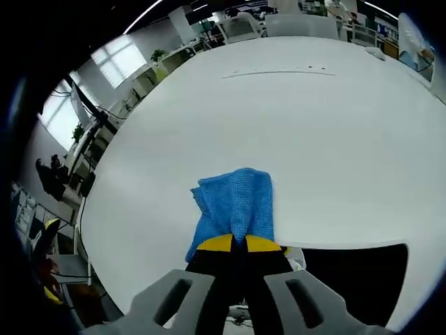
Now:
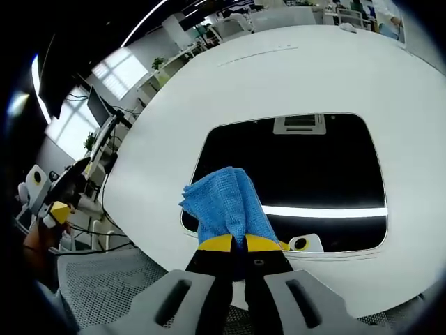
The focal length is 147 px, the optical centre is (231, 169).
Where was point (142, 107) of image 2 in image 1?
[136, 100]
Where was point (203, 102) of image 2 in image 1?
[199, 151]
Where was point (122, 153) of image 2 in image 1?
[99, 179]
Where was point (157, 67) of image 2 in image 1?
[156, 59]
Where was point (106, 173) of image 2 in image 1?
[84, 195]
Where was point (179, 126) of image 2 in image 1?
[162, 187]
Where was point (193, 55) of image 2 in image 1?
[194, 51]
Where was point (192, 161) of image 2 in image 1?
hidden
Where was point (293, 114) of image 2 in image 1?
[344, 243]
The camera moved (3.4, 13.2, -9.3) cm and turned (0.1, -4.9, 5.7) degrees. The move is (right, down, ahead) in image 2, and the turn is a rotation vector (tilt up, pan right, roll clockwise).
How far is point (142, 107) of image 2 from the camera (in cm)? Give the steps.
Match in image 1: (136, 100)
Lens distortion: too large to triangulate
Estimated depth ~ 405.1 cm
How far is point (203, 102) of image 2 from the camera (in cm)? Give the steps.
Match in image 1: (199, 151)
Lens distortion: too large to triangulate
Estimated depth ~ 31.0 cm
